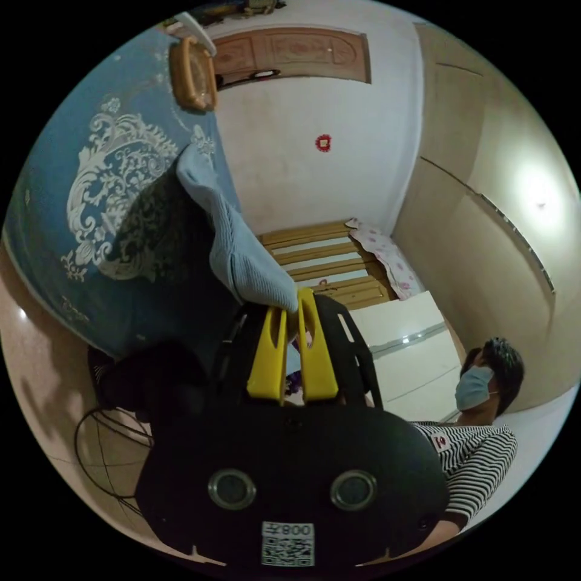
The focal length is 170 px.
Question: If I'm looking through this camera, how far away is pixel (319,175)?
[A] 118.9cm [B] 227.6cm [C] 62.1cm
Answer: [B]

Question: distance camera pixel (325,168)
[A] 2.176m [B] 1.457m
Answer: [A]

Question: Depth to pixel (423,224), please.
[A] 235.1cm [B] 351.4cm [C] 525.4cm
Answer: [A]

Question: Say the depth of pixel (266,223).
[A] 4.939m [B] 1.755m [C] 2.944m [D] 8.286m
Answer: [C]

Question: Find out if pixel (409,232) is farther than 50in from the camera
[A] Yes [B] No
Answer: [A]

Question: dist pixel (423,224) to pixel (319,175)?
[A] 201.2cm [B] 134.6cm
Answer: [A]

